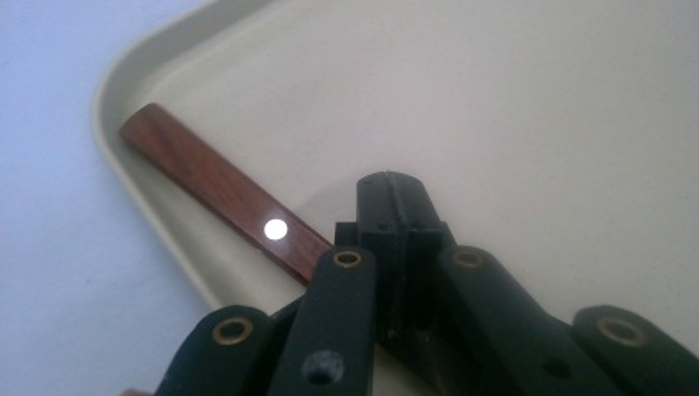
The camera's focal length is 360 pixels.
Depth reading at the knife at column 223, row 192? 0.109 meters
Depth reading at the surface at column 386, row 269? 0.080 meters
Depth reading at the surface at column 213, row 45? 0.135 meters
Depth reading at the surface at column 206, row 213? 0.113 meters
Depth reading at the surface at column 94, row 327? 0.101 meters
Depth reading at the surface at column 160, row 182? 0.115 meters
